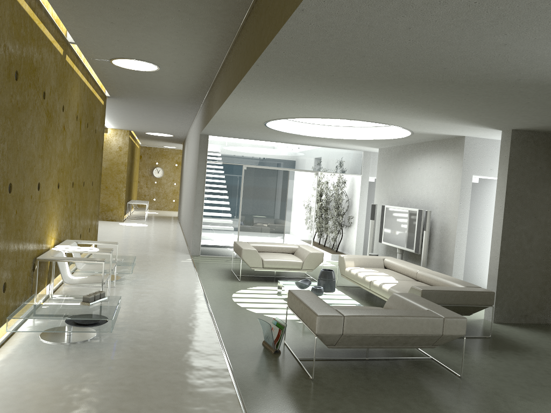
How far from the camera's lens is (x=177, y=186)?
2528 centimetres

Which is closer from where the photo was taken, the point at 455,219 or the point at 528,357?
the point at 528,357

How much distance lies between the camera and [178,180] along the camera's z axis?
25.3 meters

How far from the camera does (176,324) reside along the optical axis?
17.8 ft

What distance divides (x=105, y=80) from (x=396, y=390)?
7094 mm

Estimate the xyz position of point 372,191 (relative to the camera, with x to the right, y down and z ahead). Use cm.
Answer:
(238, -38, 1176)

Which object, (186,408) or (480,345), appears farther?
(480,345)

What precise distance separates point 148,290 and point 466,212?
510 centimetres

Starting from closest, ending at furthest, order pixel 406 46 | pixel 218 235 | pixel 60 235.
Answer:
pixel 406 46, pixel 60 235, pixel 218 235

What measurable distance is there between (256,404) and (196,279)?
15.0 ft

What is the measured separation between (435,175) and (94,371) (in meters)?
6.43

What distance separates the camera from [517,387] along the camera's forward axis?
4.33 m

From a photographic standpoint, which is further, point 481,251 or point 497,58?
point 481,251

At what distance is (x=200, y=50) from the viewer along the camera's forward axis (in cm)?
603

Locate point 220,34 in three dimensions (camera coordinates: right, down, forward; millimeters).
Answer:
(-611, -1922, 5335)

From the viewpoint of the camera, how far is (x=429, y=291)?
18.6ft

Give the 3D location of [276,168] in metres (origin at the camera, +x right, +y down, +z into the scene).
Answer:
(0.03, -0.87, 10.93)

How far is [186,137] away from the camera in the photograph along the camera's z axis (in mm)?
17464

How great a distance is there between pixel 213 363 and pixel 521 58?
11.6 feet

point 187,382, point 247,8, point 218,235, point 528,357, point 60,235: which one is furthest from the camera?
point 218,235

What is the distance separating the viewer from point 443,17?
2772mm

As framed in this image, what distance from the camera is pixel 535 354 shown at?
538 cm

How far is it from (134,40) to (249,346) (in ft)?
12.7
